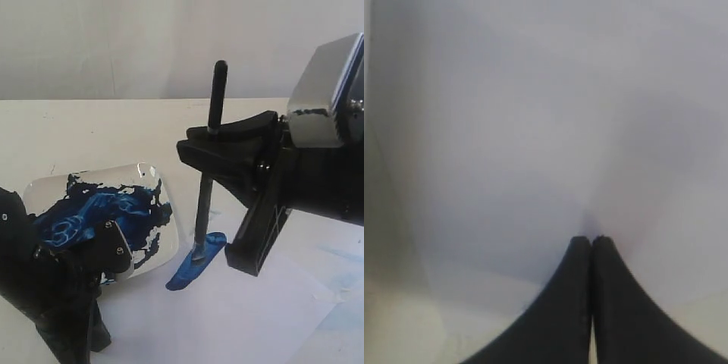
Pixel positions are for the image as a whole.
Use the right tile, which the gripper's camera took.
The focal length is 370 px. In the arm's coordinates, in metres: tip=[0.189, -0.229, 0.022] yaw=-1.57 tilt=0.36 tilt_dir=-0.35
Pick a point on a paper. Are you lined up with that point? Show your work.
Paper: pixel (572, 114)
Spot straight below the gripper: (588, 261)
Offset right in the picture ≈ -0.005 m
Offset up in the picture ≈ 0.048 m
Picture right, in the arm's axes = (cos(yaw), sin(yaw)) = (cos(-1.57), sin(-1.57)) = (0.001, -1.000)
Picture up, in the arm's axes = (-sin(yaw), cos(yaw)) = (1.000, 0.001)
Move = offset right · picture right + offset up · picture up = -0.005 · (0.001, -1.000) + 0.048 · (1.000, 0.001) = (0.048, 0.005) m
Goal = tip + move = (0.189, -0.229) + (0.048, 0.005) = (0.237, -0.224) m
Length of the move = √(0.048² + 0.005²) = 0.048 m
Lined up (within 0.02 m)? 0.048 ≥ 0.02, so no
